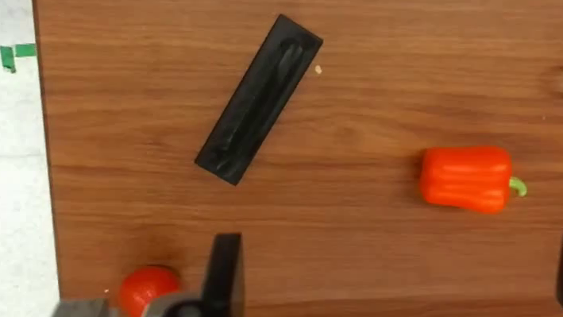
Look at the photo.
Give me the range from the camera to the orange-red pepper at [467, 178].
Answer:
387 mm
The spot at [340, 31] — depth?
Answer:
397 mm
Say the depth of the spot at [40, 265].
Answer:
1221 mm
